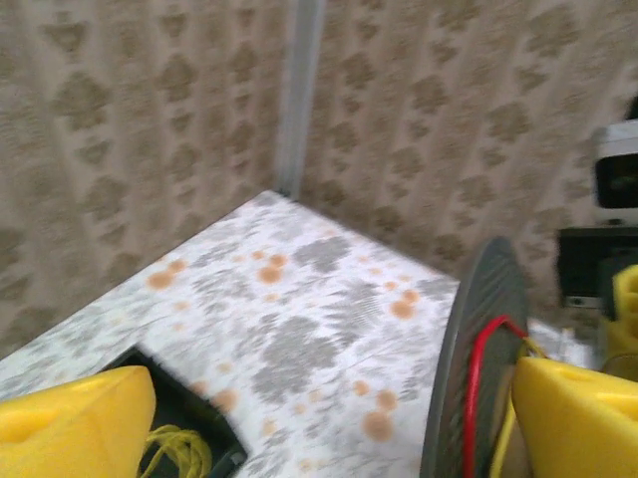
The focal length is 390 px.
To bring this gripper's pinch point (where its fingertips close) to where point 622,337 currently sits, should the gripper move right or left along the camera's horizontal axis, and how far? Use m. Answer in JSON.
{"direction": "right", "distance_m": 0.139}

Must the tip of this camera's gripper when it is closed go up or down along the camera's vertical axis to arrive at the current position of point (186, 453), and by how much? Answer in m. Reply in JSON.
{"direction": "down", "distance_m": 0.206}

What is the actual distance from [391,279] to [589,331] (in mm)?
387

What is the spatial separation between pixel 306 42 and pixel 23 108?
1.606ft

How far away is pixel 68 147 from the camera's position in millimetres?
455

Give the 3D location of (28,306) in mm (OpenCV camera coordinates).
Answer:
(-381, 86, 498)

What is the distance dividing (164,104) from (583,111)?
608 millimetres

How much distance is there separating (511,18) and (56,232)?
69.2 centimetres

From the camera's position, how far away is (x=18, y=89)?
1.264ft

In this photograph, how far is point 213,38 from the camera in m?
0.57

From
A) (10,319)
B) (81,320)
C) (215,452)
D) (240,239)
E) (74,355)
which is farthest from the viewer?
(240,239)

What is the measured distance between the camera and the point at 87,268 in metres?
0.55

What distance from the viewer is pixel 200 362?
0.54 metres

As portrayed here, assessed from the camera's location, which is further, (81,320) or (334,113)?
(334,113)

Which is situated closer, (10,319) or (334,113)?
(10,319)

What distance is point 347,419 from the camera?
1.670 feet

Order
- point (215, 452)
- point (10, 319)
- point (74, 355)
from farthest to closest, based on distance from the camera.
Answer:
point (74, 355), point (10, 319), point (215, 452)

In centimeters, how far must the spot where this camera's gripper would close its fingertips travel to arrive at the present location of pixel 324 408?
46.2

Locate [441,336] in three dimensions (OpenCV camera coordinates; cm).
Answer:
(19.7, 16.0, 64.3)

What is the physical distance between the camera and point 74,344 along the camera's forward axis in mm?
530

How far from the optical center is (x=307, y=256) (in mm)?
742

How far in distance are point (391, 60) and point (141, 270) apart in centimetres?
56.2

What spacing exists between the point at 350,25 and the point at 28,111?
51.6 cm

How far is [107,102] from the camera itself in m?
0.47

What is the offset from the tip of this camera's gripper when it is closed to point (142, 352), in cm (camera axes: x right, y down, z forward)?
(-21.3, 9.8, 35.9)

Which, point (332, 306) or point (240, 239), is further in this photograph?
point (240, 239)

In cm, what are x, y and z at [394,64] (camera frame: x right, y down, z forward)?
(12.6, -30.7, 67.6)
